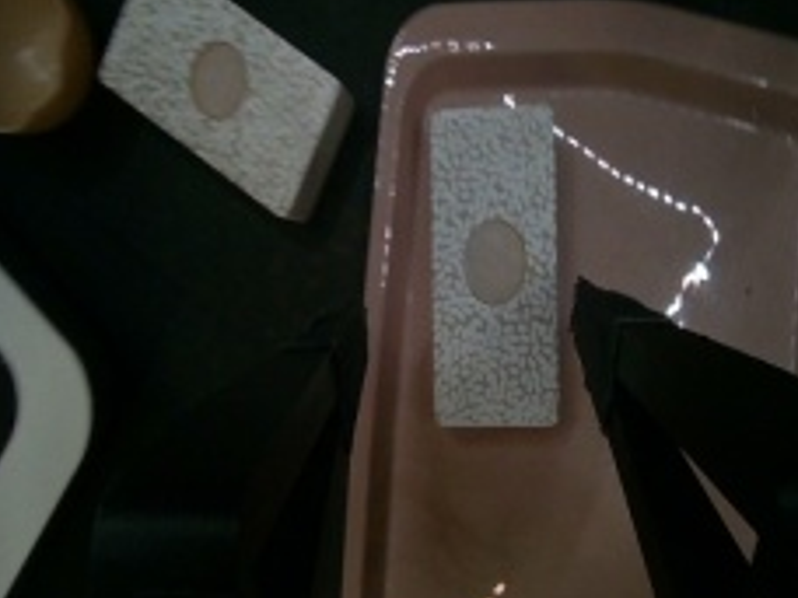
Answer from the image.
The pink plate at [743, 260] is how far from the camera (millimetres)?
171 millimetres

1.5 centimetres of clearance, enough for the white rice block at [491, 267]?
No

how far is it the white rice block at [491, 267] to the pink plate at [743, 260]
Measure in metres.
0.081 metres

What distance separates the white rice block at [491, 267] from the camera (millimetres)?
159 millimetres

